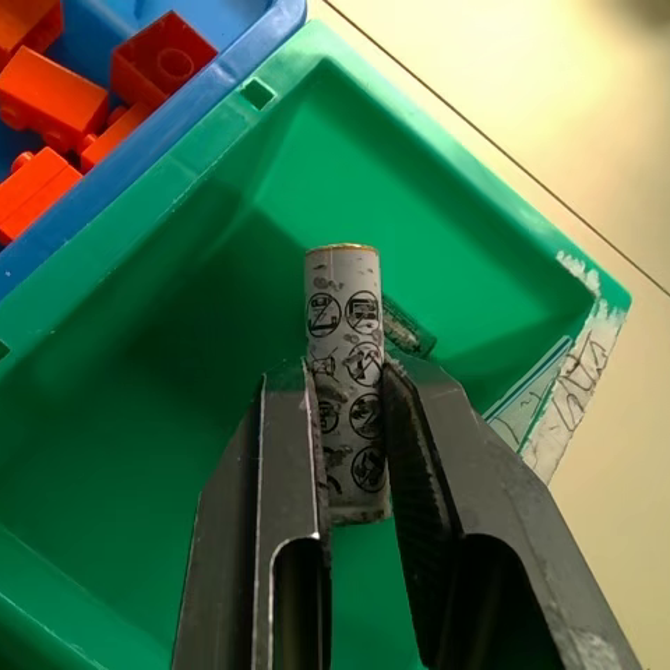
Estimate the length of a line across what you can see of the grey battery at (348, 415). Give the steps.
Actual span: about 4.9 cm
Opposite edges: (342, 244), (352, 520)
Apparent span = sqrt((352 - 342)^2 + (520 - 244)^2) = 276 px
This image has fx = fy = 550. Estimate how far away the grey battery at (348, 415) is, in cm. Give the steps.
Distance = focal length * actual span / apparent span = 550 * 4.9 / 276 = 9.8 cm
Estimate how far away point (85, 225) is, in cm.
11.1
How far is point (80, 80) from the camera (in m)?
0.183
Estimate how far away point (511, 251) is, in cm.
15.5
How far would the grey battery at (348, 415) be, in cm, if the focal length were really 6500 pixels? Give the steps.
Distance = focal length * actual span / apparent span = 6500 * 4.9 / 276 = 115.4 cm
